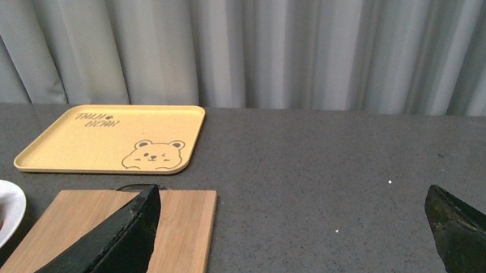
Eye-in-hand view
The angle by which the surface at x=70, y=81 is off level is 89°.
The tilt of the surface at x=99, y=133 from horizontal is 1°.
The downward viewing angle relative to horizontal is 33°.
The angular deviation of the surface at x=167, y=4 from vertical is 2°.
